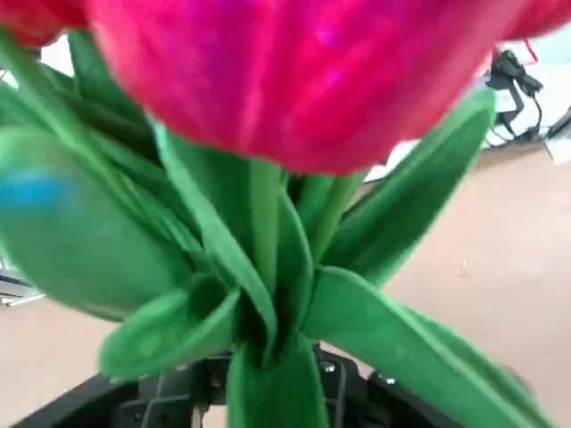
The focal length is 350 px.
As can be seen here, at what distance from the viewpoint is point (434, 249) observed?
2.249 feet

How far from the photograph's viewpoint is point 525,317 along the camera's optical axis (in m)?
0.629

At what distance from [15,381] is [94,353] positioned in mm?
140

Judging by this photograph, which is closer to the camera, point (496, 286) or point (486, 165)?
point (496, 286)

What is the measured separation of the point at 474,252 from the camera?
2.225 feet

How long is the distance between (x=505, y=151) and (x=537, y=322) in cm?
36.5

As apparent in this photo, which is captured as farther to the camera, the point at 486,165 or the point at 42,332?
the point at 486,165

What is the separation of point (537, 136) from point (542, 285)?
333 mm

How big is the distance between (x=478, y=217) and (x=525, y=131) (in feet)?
0.780

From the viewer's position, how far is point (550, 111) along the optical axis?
2.523 ft

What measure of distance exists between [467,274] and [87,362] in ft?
2.424

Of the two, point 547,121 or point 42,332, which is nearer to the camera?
point 42,332

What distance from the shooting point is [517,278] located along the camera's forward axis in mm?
656

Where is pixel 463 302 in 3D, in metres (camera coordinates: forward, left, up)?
(0.645, -0.329, -0.160)

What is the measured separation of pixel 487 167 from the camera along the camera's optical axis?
0.746 m

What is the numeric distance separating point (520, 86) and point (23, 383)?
3.856ft

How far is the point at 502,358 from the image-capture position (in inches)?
23.85

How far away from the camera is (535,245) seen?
67.8 cm

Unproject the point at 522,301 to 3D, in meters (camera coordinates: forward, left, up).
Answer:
(0.640, -0.438, -0.158)

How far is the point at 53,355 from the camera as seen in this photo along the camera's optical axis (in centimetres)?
63.4

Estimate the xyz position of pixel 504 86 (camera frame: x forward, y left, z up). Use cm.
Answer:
(75.9, -48.0, 29.1)
